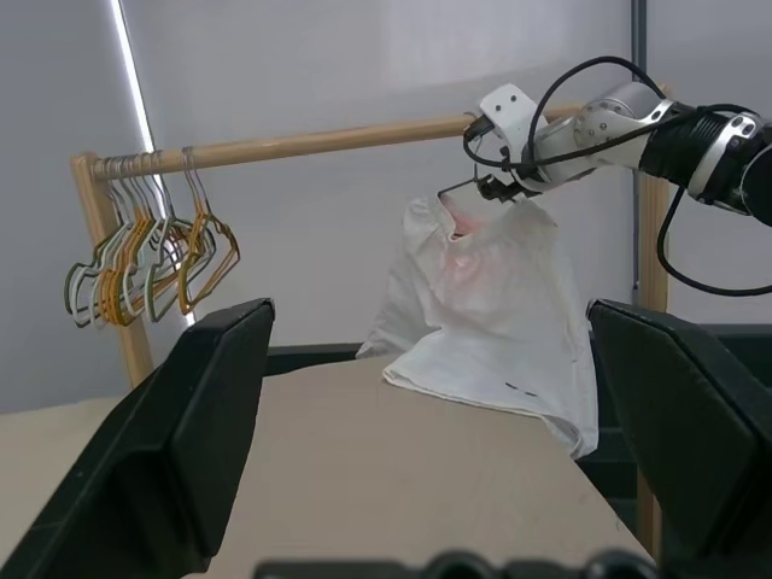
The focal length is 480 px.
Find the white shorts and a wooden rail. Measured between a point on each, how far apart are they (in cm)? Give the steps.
White shorts: pixel (501, 320), depth ≈ 62.8 cm
Wooden rail: pixel (325, 141), depth ≈ 61.5 cm
Difference in the image plane ≈ 32.8 cm
Depth difference = 62.8 - 61.5 = 1.3 cm
Distance = sqrt(difference in the image plane^2 + depth difference^2) = sqrt(32.8^2 + 1.3^2) = 32.8 cm
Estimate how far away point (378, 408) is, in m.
0.539
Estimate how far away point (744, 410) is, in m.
0.062
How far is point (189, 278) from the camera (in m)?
0.641
